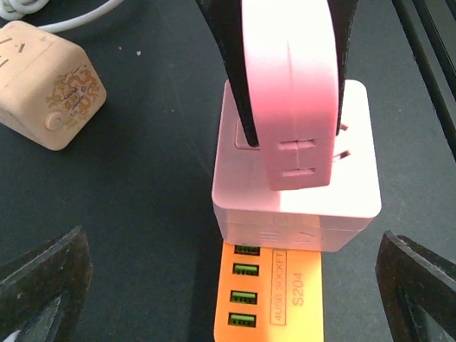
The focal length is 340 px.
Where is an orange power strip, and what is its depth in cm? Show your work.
Position in the image: (270, 288)
Edge pixels: (218, 291), (322, 291)
Span in pixels = 322 - 218 = 104 px
True span ≈ 4.8 cm
Distance from the camera = focal length * true span / span in pixels = 340 * 4.8 / 104 = 15.7 cm
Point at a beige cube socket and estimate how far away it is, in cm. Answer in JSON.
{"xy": [34, 80], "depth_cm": 19.2}
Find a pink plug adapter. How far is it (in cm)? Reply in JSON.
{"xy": [276, 199], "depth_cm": 11.7}
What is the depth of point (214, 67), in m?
0.269
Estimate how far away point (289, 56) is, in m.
0.062
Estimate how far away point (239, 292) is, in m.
0.158
